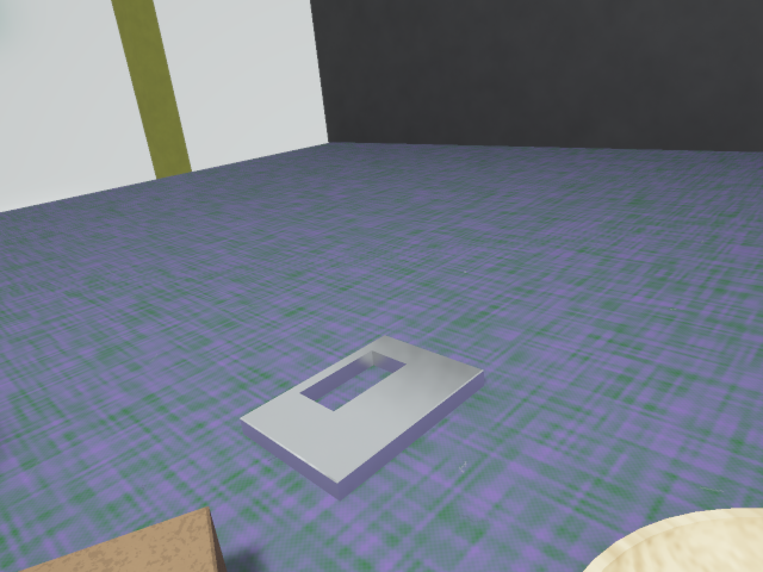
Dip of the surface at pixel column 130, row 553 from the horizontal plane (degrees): 0 deg
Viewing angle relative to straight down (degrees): 68 deg
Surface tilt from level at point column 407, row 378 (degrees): 0 deg
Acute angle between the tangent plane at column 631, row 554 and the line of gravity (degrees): 27 deg
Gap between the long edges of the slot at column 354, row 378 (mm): 25 mm
